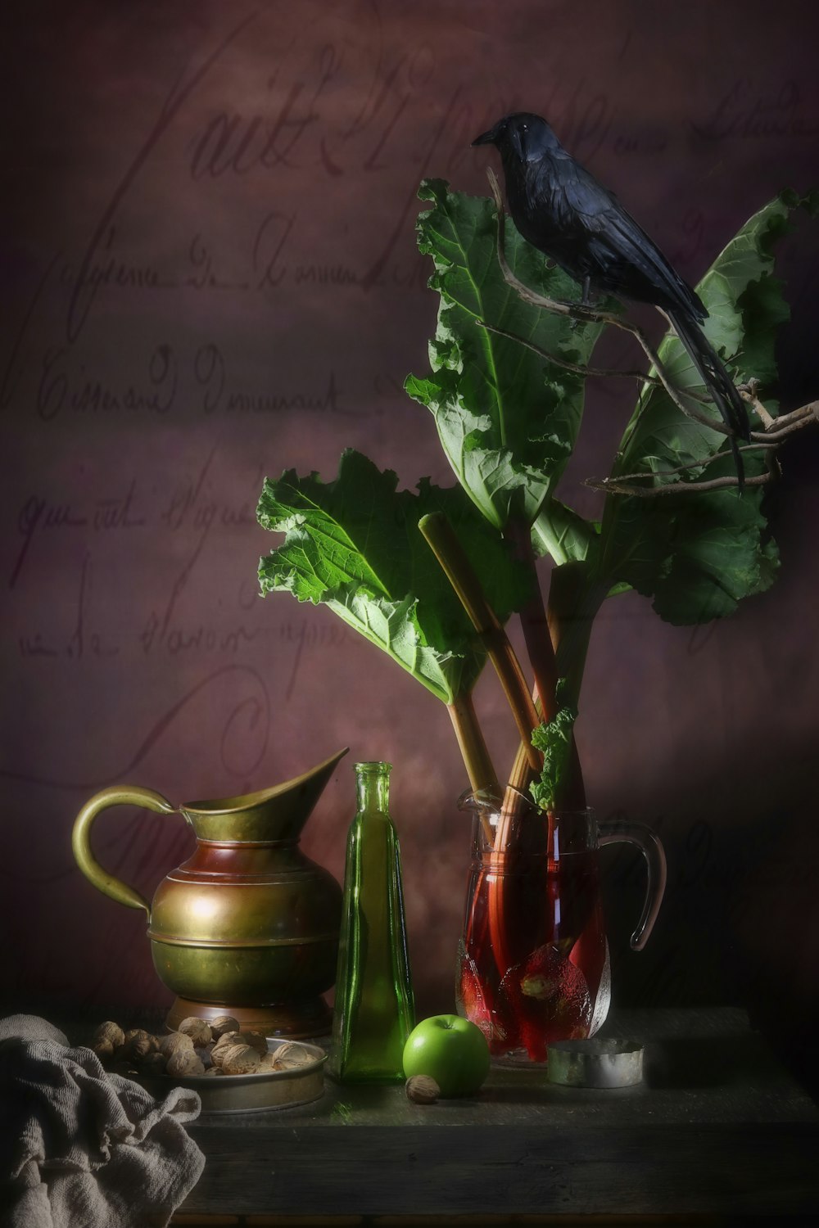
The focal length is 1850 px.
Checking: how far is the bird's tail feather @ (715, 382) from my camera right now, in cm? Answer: 123.4 centimetres
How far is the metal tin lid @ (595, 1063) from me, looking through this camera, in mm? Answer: 1202 millimetres
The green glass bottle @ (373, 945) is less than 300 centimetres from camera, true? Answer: Yes
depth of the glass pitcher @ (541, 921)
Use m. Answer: 1.259 metres
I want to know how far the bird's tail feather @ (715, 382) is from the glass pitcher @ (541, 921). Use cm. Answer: 38.3 centimetres
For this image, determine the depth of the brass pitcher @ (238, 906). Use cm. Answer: 127.6 centimetres
